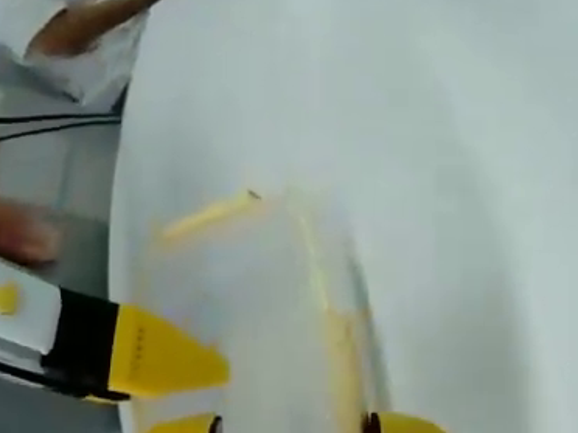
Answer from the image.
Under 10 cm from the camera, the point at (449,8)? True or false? false
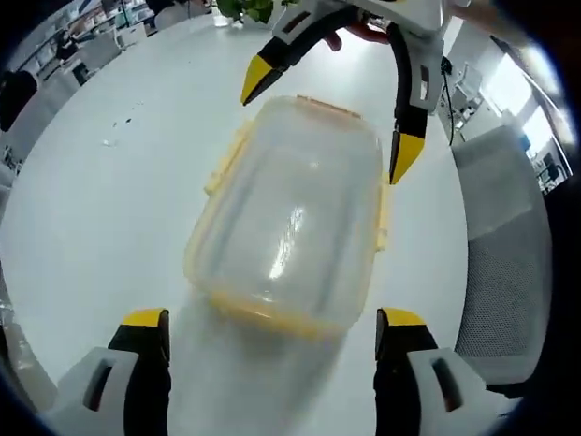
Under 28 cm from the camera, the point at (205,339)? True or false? true
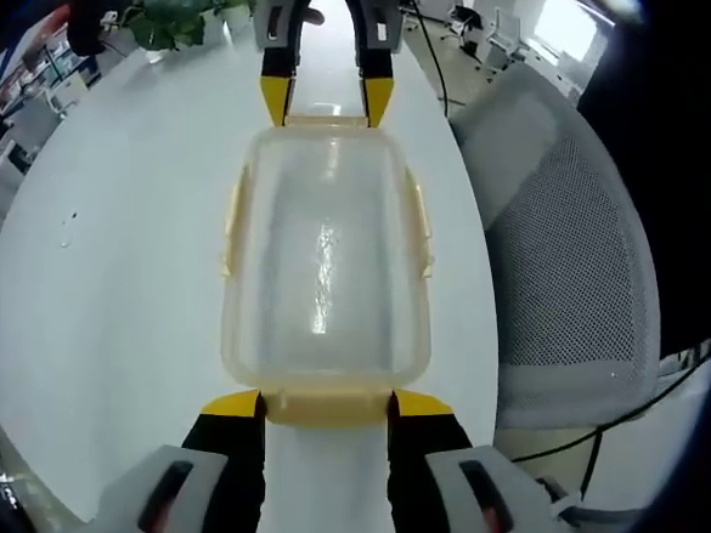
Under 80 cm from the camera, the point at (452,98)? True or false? false
